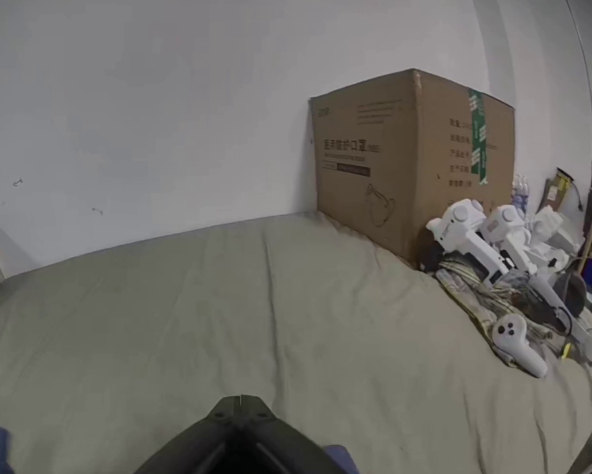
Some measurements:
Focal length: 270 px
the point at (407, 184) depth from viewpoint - 70.0 centimetres
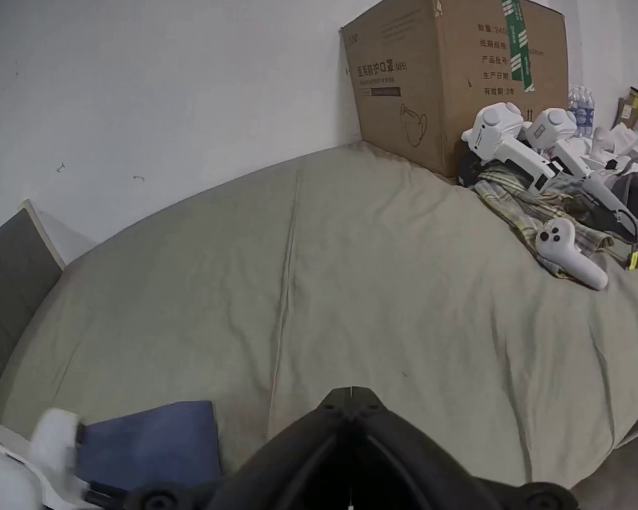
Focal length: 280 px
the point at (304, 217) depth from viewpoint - 58.9 centimetres
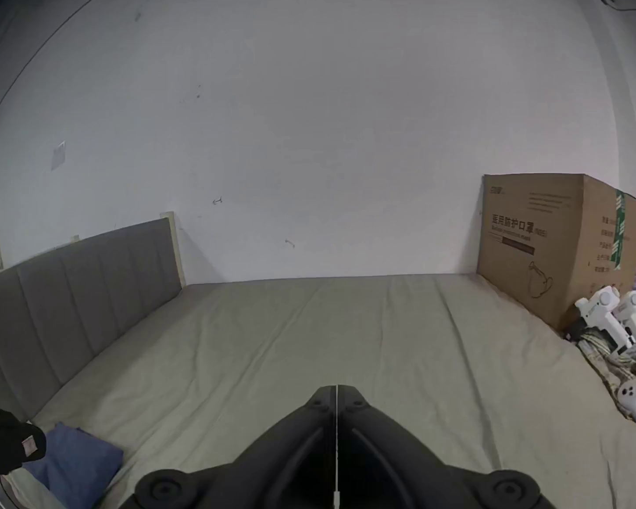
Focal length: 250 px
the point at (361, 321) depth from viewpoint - 70.6 centimetres
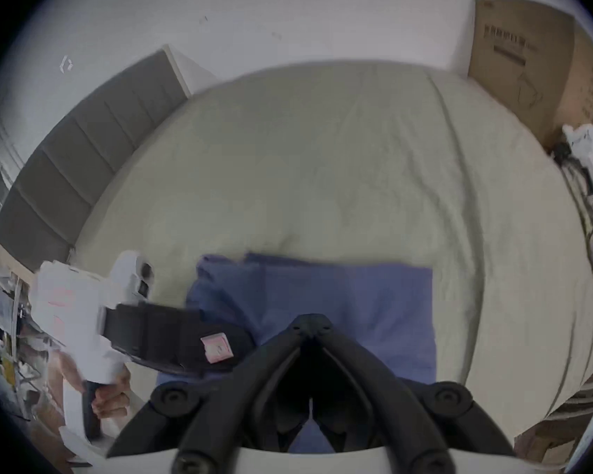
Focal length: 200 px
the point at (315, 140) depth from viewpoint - 31.1 centimetres
